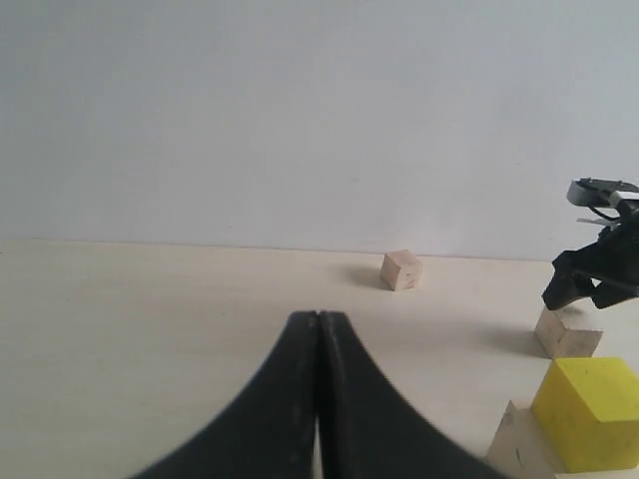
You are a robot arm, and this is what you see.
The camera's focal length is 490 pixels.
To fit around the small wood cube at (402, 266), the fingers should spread 6 cm.
